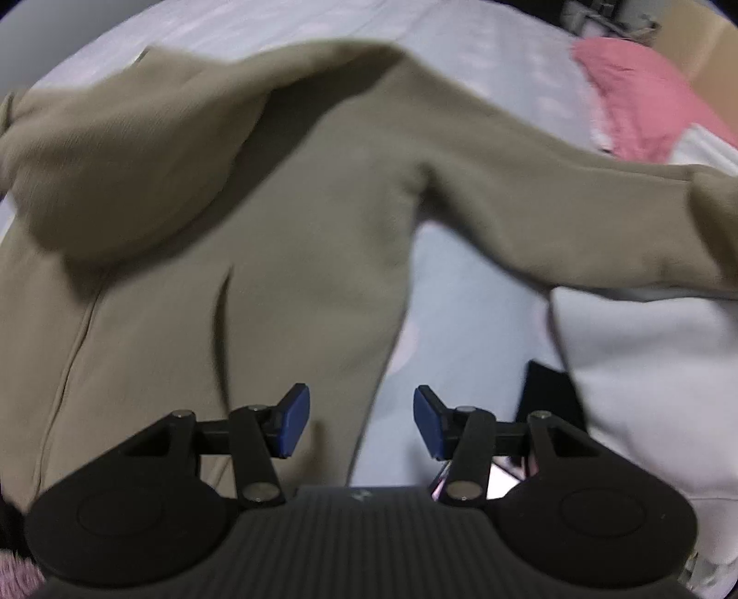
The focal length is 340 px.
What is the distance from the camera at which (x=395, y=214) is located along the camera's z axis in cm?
31.7

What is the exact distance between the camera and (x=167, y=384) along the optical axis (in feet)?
0.788

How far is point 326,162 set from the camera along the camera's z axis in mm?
338

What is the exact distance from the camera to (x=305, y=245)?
0.296m

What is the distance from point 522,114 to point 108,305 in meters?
0.640

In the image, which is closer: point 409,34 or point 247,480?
point 247,480

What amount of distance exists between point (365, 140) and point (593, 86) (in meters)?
0.745

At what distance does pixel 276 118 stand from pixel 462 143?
0.709 feet

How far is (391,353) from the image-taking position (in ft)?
0.931

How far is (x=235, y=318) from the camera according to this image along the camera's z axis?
270mm

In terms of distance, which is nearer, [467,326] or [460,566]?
[460,566]

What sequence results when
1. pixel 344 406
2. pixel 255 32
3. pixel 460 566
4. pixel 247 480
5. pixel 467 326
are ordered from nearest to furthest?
pixel 460 566, pixel 247 480, pixel 344 406, pixel 467 326, pixel 255 32

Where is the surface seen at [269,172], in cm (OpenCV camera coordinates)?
(-9.9, -14.5, 33.0)

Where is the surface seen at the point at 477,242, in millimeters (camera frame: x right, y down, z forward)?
(117, -73, 344)

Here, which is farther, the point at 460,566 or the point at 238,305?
the point at 238,305

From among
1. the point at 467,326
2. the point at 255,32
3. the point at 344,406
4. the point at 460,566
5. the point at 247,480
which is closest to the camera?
the point at 460,566

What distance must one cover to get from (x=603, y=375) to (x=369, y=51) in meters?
0.413

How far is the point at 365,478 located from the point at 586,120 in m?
0.723

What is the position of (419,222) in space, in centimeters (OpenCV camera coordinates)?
(5.6, -9.2, 34.8)

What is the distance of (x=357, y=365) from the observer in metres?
0.268

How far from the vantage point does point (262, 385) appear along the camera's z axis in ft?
0.831

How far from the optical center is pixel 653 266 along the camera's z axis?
0.248m

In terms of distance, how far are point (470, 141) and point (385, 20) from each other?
588mm
